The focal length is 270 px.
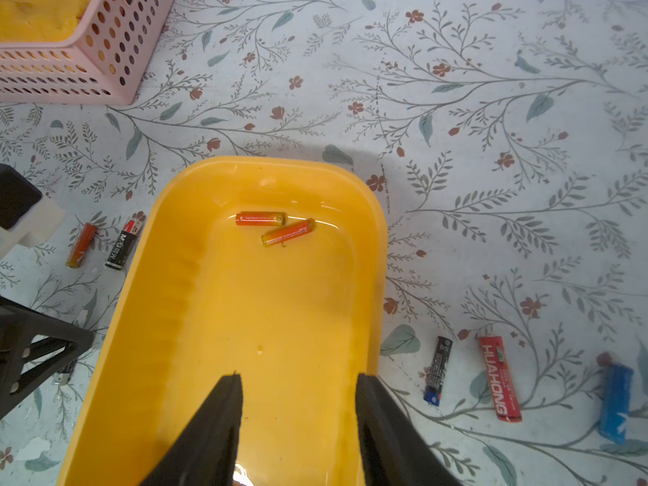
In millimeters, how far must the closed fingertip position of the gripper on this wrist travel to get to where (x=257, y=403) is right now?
131

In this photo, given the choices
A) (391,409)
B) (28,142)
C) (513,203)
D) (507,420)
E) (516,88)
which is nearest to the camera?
(391,409)

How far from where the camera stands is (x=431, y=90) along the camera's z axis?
0.276 meters

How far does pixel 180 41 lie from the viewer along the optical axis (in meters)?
0.328

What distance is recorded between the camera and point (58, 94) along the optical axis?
0.971 feet

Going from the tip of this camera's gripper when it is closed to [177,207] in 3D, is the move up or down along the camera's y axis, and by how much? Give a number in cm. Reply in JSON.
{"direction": "up", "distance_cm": 7.5}

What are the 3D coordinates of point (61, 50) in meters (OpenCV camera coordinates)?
(-0.251, -0.172, 0.232)

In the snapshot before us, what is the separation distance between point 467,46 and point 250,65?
0.231m

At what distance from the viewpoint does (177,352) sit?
209mm

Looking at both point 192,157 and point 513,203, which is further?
point 192,157

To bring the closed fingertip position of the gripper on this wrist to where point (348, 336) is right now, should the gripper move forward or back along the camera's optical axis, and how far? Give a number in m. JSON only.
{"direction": "forward", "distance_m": 0.117}

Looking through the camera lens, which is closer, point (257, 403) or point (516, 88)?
point (257, 403)

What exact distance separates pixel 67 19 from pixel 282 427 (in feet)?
1.262

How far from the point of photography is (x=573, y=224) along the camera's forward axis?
22.9cm

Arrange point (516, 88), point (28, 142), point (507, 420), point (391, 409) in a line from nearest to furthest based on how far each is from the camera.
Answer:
point (391, 409)
point (507, 420)
point (516, 88)
point (28, 142)

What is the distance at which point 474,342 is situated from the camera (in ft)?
0.684

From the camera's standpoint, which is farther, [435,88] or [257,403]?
[435,88]

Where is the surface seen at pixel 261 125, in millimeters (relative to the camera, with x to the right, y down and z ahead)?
(-68, -116, 281)

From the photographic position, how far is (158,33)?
0.326m

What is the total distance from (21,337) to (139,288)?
64 millimetres

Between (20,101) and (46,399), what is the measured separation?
35.6 cm

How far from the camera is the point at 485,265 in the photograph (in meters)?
0.224

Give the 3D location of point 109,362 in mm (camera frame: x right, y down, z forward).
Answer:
(-133, 69, 157)

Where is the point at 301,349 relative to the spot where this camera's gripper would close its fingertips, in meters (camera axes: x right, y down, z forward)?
(-0.009, 0.028, 0.116)

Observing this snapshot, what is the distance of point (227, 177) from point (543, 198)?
0.832ft

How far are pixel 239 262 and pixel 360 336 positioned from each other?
116 mm

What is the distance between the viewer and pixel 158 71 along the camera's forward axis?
31.7cm
